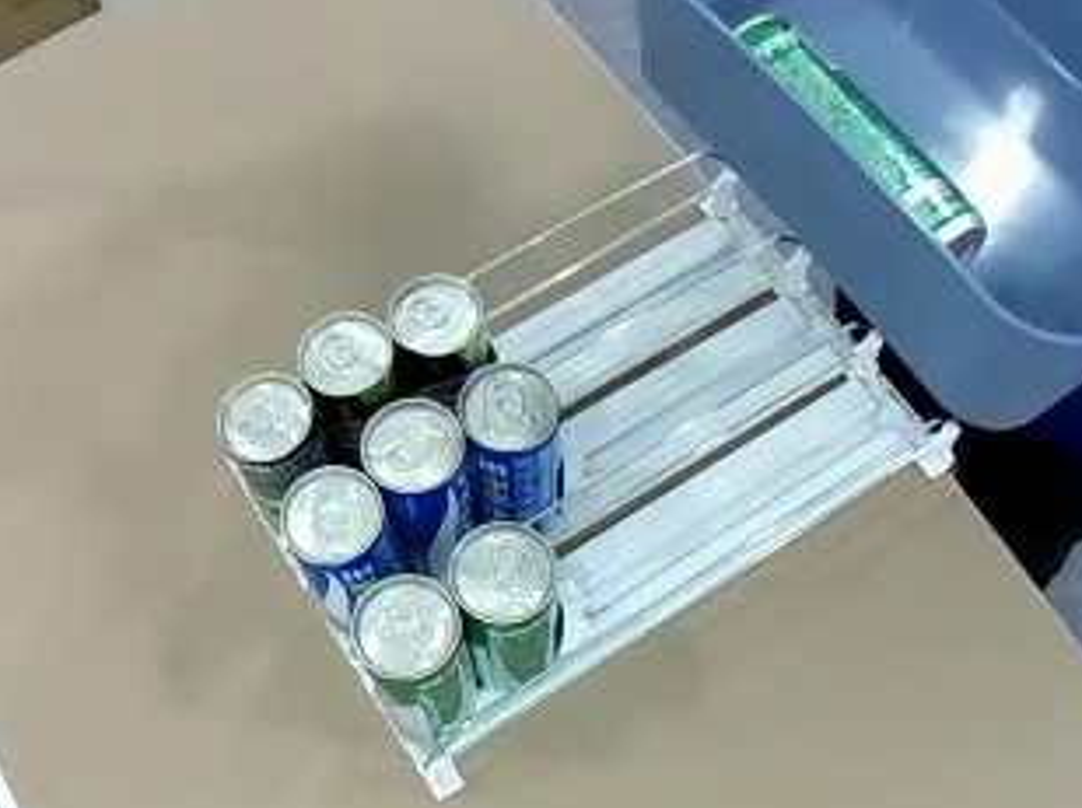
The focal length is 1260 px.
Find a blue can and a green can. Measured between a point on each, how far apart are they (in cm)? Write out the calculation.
Blue can: at (334, 515), depth ≈ 60.6 cm
Green can: at (505, 568), depth ≈ 59.8 cm
Gap across the image ≈ 8.8 cm
Depth gap = 60.6 - 59.8 = 0.8 cm
Total distance = sqrt(gap across the image^2 + depth gap^2) = sqrt(8.8^2 + 0.8^2) = 8.8 cm
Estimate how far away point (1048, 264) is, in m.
0.561
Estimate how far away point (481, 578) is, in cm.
59.5
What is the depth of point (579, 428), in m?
0.774
